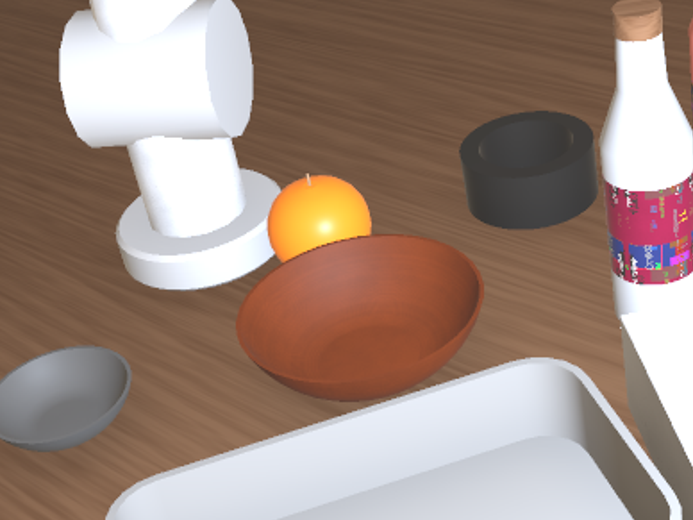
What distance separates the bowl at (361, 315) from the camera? It's about 104.0 cm away.
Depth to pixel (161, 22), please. It's 103.8 cm away.
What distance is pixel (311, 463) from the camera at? About 86.1 cm from the camera.
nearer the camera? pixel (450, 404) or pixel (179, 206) Pixel (450, 404) is in front.
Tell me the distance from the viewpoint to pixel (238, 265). Its depth is about 111.5 cm.
